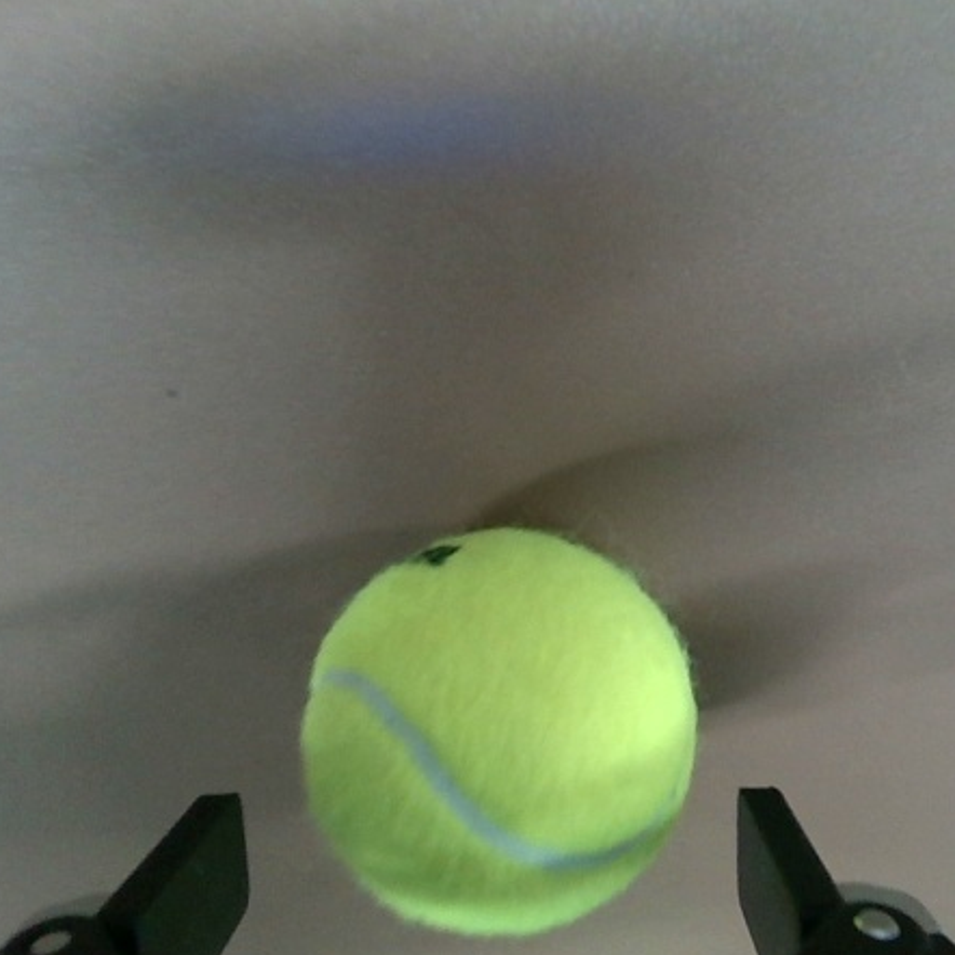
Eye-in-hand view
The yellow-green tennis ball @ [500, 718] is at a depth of 12.2 centimetres.
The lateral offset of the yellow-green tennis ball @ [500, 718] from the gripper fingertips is 0.4 centimetres to the right.
